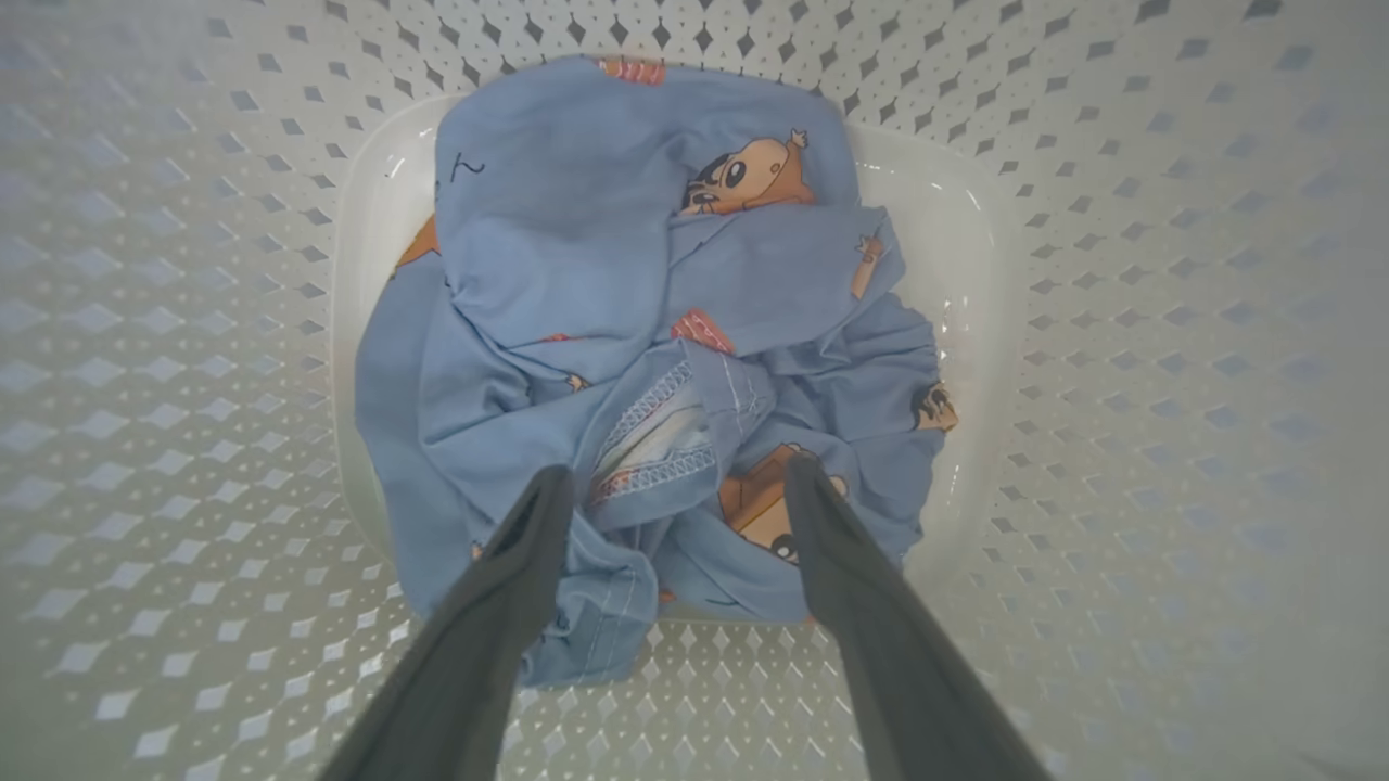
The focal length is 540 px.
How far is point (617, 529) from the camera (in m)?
0.14
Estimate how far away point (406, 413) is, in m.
0.15
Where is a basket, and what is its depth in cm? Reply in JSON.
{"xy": [1141, 325], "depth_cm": 13.3}
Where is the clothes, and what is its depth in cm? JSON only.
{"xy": [563, 239], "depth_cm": 14.4}
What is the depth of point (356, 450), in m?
0.17
